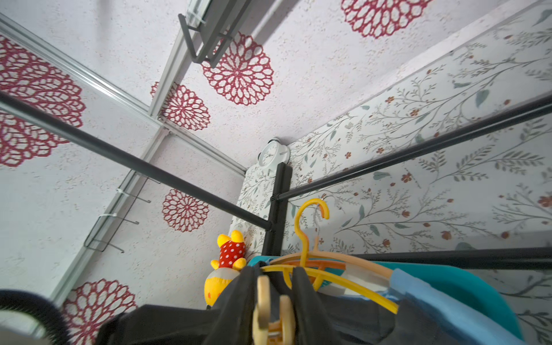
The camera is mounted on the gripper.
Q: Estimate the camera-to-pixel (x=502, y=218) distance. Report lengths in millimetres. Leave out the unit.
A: 230
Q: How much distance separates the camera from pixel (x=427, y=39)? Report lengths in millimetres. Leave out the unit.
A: 404
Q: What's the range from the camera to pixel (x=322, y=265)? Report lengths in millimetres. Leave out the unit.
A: 245
